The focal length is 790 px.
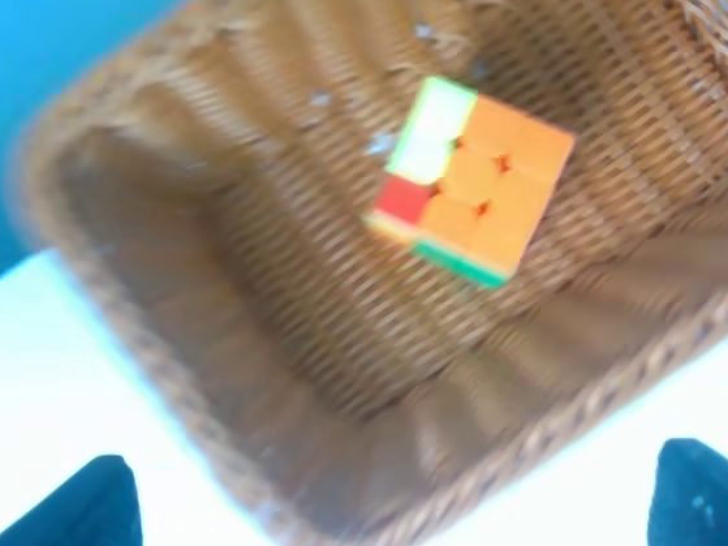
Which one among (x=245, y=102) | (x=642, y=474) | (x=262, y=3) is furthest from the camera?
(x=642, y=474)

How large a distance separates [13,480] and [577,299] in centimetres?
25.8

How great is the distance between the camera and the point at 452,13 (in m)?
0.32

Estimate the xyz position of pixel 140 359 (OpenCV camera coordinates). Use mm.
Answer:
(-67, 26, 237)

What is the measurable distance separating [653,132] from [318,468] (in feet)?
0.62

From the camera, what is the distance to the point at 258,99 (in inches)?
11.62

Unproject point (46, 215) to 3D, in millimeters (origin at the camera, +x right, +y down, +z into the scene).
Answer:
(-94, -17, 234)

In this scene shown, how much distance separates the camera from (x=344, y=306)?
0.33 metres

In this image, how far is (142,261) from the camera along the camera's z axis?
0.865ft

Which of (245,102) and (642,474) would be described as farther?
(642,474)

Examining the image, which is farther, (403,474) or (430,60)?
(430,60)

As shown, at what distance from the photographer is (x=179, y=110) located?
0.27m

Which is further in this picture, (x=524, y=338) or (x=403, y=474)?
(x=524, y=338)

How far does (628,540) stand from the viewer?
33.6 centimetres

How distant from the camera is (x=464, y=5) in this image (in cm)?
31.7

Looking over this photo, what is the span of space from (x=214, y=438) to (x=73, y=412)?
0.15 m

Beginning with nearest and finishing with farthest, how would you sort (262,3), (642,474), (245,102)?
(262,3) → (245,102) → (642,474)

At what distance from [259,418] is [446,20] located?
0.17 metres

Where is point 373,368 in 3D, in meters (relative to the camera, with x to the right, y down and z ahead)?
(0.004, 0.040, 0.329)

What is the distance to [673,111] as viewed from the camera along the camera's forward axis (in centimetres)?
32.5

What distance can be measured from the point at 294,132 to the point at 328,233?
0.145 feet

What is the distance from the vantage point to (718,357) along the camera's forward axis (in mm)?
341

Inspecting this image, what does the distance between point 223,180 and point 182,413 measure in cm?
12.2
